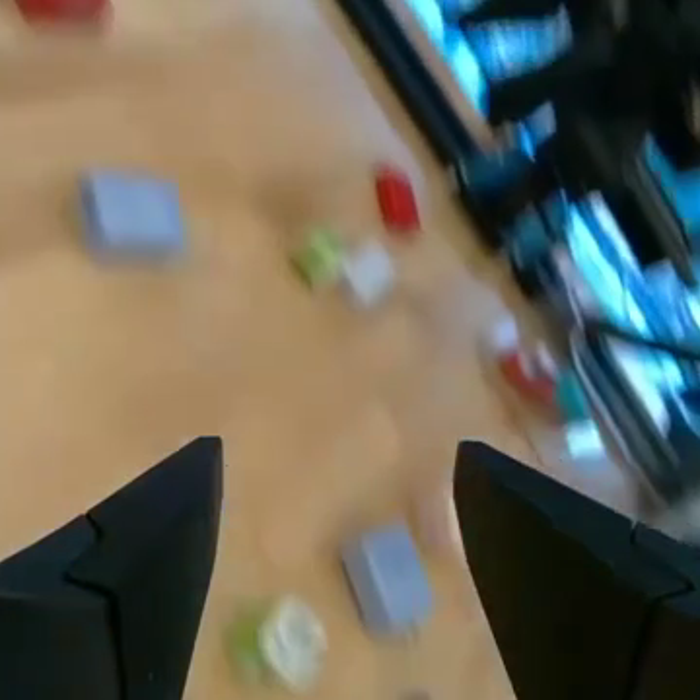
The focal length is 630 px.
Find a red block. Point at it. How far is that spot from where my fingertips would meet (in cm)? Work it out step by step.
Where the fingertips would meet: pixel (336, 466), depth ≈ 11.0 cm
Red block: pixel (395, 193), depth ≈ 59.4 cm
Ahead = object depth - fingertip depth = 59.4 - 11.0 = 48.4 cm
Right of the fingertips ≈ 10.1 cm
Down from the fingertips ≈ -17.3 cm
Distance = √(ahead² + right² + down²) = √(48.4² + 10.1² + (-17.3)²) = 52.4 cm
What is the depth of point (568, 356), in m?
0.703
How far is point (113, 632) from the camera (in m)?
0.058
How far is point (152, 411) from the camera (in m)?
0.365
